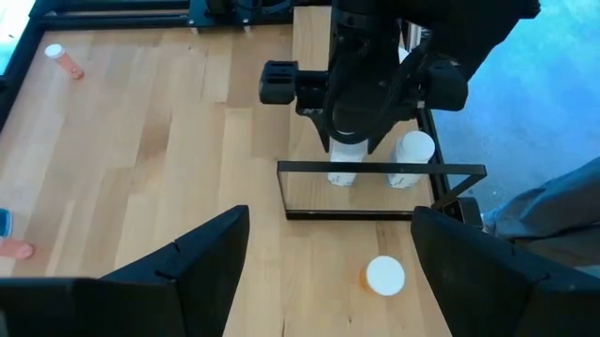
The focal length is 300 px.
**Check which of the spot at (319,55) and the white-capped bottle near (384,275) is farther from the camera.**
the spot at (319,55)

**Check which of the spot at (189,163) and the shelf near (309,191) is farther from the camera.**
the spot at (189,163)

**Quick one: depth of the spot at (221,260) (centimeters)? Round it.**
8 centimeters

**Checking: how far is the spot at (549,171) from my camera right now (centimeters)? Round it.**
136 centimeters

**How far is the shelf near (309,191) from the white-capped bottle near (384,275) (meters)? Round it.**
0.15 meters

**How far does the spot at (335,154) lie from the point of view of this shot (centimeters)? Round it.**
37 centimeters

